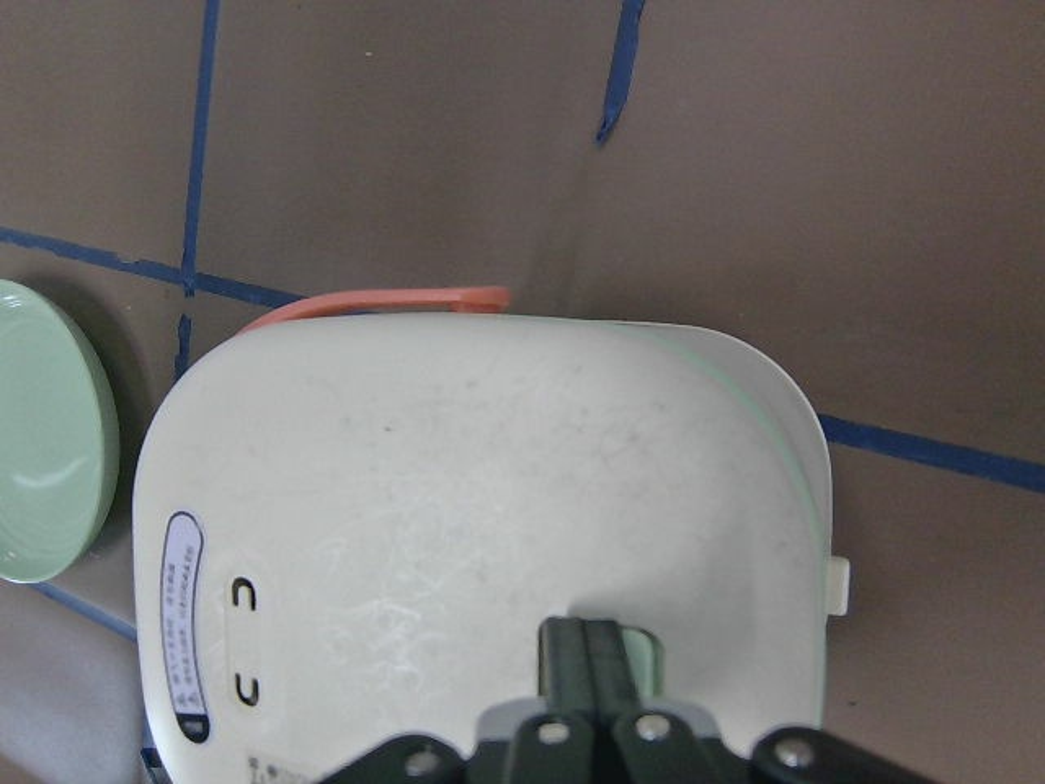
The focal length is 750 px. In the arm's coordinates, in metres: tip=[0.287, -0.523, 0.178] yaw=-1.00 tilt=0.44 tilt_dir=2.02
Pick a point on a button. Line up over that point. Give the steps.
Button: at (657, 662)
Where the gripper would land: (735, 510)
Error right in the picture ≈ 0.014 m, after correcting for the viewing angle (in raw pixels, the point is left of the landing spot)
Error up in the picture ≈ 0.002 m
Picture right, in the arm's axes = (cos(yaw), sin(yaw)) = (cos(-1.00), sin(-1.00)) = (0.540, -0.841)
Picture up, in the arm's axes = (-sin(yaw), cos(yaw)) = (0.841, 0.540)
Move = error right × picture right + error up × picture up = 0.014 × (0.540, -0.841) + 0.002 × (0.841, 0.540) = (0.009, -0.011) m
Goal = tip + move = (0.287, -0.523) + (0.009, -0.011) = (0.296, -0.534) m
Distance to move = √(0.009² + (-0.011)²) = 0.014 m
Lined up to begin with (within 0.02 m)? 0.014 < 0.02, so yes
